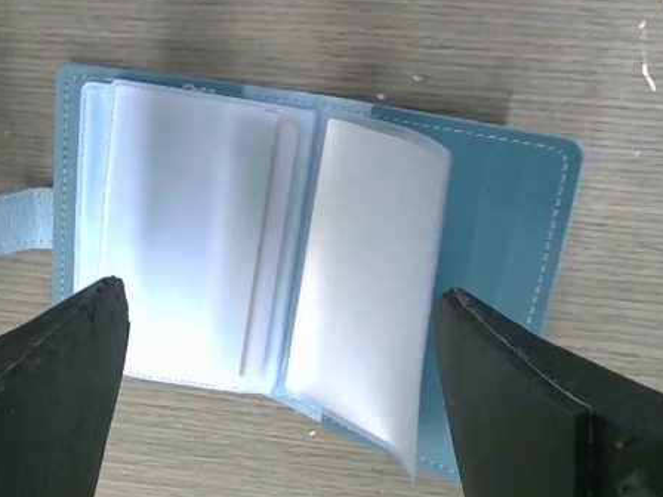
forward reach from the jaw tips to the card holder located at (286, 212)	5 centimeters
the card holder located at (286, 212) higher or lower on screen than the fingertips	higher
